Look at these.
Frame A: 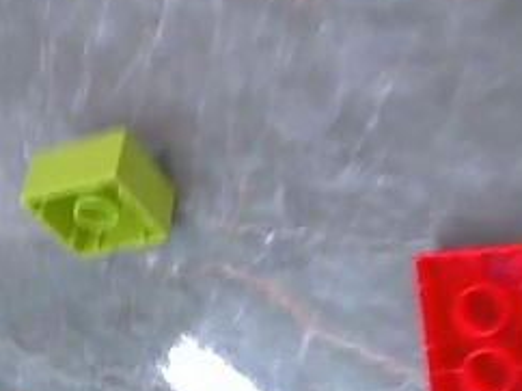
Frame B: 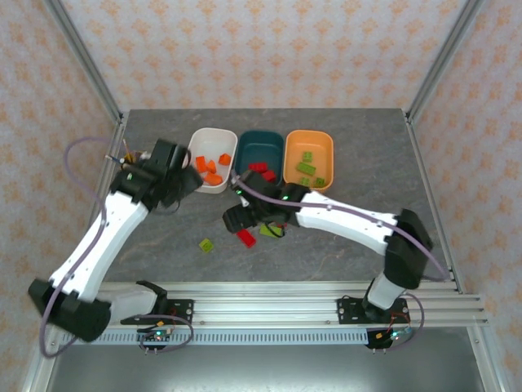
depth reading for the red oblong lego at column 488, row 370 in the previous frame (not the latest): 8.5 inches
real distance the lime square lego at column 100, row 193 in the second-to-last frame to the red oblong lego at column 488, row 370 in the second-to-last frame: 4.7 inches
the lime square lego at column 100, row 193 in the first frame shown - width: 1.7 inches
